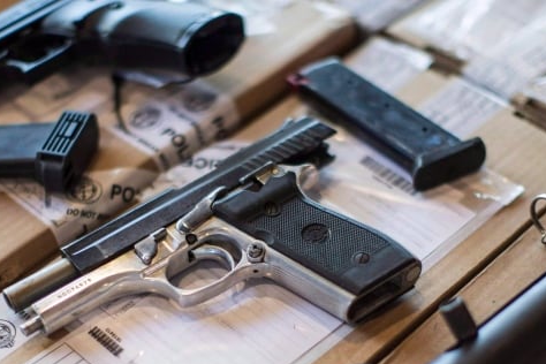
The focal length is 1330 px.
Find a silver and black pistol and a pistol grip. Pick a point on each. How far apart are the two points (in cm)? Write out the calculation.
Silver and black pistol: at (232, 239), depth: about 69.5 cm
Pistol grip: at (324, 243), depth: about 67.8 cm
Offset in the image plane: about 4.8 cm
Depth offset = 69.5 - 67.8 = 1.7 cm
Straight-line distance = sqrt(offset in the image plane^2 + depth offset^2) = sqrt(4.8^2 + 1.7^2) = 5.1 cm
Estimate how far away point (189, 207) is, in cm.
70.5
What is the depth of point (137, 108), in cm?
80.8
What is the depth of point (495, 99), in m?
0.798
